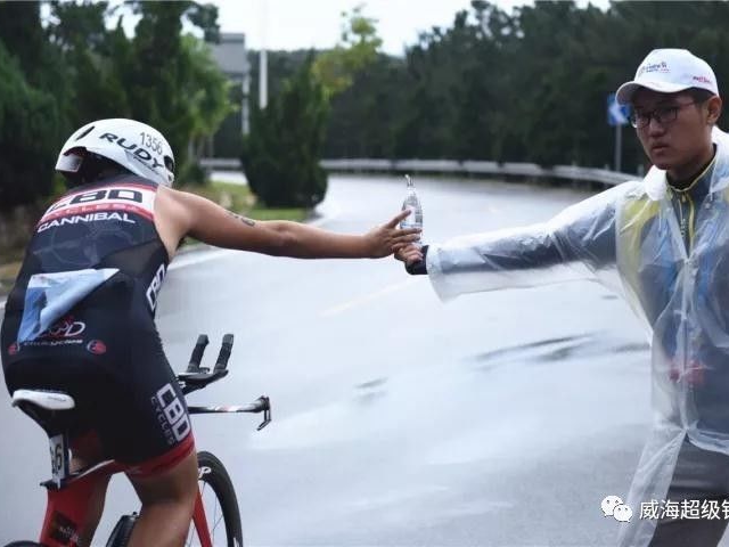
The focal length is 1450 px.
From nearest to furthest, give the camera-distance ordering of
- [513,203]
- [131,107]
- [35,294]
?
[35,294] → [131,107] → [513,203]

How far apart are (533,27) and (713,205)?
4779 centimetres

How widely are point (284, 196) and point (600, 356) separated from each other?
21.9 meters

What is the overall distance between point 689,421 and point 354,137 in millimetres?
64095

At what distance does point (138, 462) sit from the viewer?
3913 mm

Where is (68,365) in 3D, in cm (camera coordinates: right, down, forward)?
(-75, 23, 369)

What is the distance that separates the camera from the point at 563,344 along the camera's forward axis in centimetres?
1185

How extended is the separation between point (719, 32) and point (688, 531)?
27.5 m

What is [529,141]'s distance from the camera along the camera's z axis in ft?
139

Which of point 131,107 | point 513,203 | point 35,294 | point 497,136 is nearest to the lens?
point 35,294

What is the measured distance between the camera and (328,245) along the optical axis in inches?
177

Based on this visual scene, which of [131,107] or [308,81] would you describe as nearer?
[131,107]

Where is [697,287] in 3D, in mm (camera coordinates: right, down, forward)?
(855, 37, 3720)

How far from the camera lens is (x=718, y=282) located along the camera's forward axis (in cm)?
369

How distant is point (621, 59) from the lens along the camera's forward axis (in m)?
38.1

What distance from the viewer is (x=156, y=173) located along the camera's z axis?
13.6ft

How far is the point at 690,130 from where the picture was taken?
151 inches

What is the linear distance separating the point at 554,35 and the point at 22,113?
31823mm

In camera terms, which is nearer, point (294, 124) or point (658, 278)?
point (658, 278)

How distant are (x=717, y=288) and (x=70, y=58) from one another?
24661 mm

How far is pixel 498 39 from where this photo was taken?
56263 mm

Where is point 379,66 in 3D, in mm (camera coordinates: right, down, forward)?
(774, -10396, 73058)
